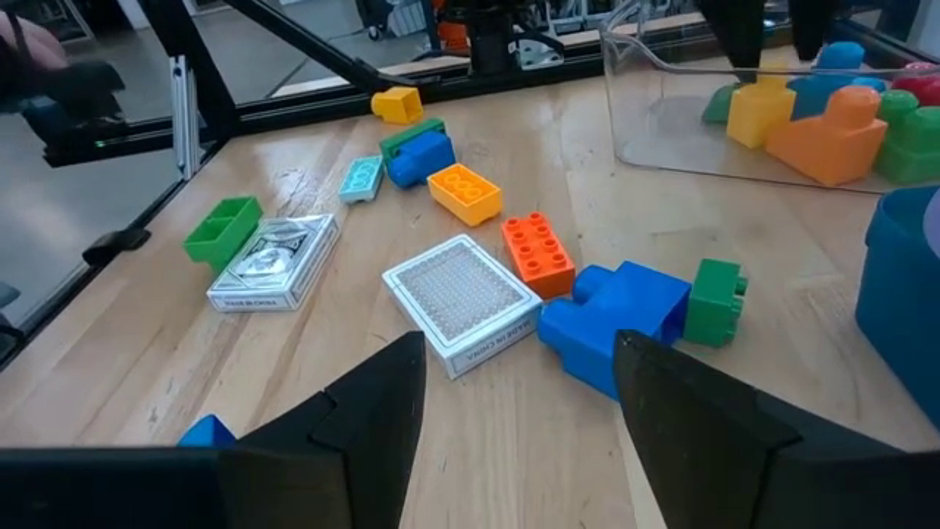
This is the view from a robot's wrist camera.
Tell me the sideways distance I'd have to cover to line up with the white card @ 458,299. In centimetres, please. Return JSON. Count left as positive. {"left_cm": 1.9}
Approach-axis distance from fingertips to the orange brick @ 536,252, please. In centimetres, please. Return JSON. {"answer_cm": 18.9}
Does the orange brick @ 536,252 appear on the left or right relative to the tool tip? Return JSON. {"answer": "right"}
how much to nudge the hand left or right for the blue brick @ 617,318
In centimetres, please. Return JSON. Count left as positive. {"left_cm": -6.1}
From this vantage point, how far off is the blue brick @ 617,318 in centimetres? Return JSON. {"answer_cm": 23.3}
